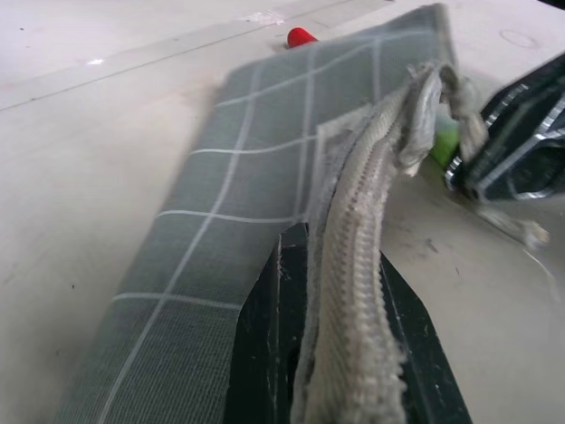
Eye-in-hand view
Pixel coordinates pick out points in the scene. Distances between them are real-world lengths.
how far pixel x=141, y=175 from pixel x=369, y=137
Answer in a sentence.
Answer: A straight line from pixel x=141, y=175 to pixel x=369, y=137 would be 0.128 m long.
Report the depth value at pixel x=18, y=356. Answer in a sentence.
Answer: The estimated depth of pixel x=18, y=356 from the camera is 0.109 m.
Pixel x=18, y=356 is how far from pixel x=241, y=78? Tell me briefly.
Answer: Pixel x=241, y=78 and pixel x=18, y=356 sit about 0.156 m from each other.
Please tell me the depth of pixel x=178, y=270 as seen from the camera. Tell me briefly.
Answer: The camera sees pixel x=178, y=270 at a depth of 0.114 m.
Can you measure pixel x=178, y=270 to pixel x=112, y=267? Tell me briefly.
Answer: The Euclidean distance from pixel x=178, y=270 to pixel x=112, y=267 measures 0.036 m.
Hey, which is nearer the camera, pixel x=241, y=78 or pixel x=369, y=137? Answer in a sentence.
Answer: Of pixel x=241, y=78 and pixel x=369, y=137, nearest the camera position is pixel x=369, y=137.
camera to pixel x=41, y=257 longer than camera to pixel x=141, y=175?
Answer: no
